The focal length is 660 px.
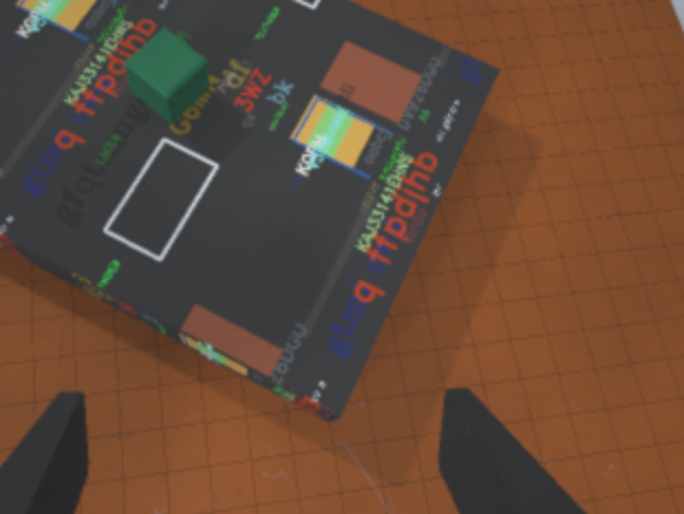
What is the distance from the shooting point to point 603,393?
0.26 metres

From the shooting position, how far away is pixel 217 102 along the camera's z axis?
242 millimetres

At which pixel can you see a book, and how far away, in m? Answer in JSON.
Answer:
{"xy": [131, 195], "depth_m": 0.226}

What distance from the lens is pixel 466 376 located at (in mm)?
254

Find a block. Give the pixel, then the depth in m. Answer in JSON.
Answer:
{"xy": [168, 76], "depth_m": 0.219}

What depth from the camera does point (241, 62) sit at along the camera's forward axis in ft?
0.81
